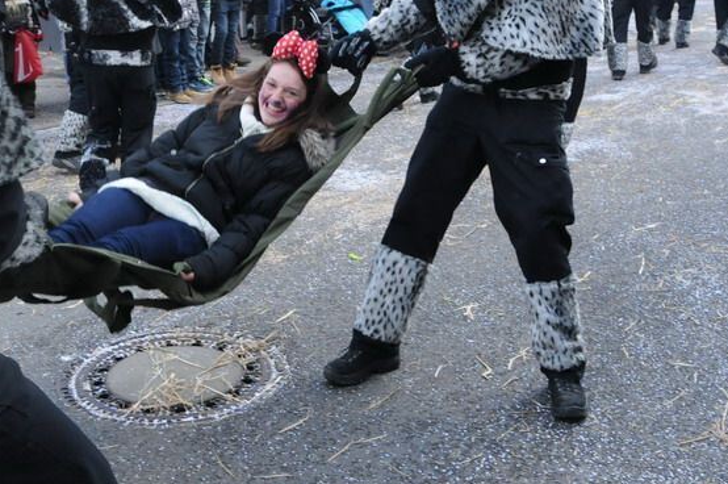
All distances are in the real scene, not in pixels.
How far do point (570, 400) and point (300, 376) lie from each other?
1062mm

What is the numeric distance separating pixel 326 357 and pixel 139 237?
3.63 feet

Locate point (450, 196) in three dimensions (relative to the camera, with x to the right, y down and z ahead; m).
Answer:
(0.32, -0.17, 3.72)

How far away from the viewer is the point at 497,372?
404 cm

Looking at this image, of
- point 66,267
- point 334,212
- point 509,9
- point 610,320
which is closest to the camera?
point 66,267

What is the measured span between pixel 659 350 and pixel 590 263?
1083 millimetres

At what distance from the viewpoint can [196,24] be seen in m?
10.5

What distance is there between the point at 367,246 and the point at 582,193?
1739 mm

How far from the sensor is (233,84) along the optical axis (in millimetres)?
4106

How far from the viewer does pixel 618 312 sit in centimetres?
463

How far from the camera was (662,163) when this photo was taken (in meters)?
7.23

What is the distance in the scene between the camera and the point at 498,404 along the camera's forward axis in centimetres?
379

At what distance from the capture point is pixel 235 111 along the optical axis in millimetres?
4017

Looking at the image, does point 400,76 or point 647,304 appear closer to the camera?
point 400,76

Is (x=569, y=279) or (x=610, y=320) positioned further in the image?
(x=610, y=320)

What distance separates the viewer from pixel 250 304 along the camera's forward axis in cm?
477

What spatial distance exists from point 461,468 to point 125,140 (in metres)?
3.81

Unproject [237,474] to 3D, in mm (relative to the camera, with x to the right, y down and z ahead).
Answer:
(-421, 765, 3345)

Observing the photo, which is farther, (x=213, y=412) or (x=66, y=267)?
(x=213, y=412)

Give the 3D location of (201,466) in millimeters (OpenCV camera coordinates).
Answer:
(-547, 751, 3391)

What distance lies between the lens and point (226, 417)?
3.70 meters

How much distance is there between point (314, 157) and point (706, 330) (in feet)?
6.29

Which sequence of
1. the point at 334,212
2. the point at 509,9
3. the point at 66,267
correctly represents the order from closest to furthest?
the point at 66,267
the point at 509,9
the point at 334,212
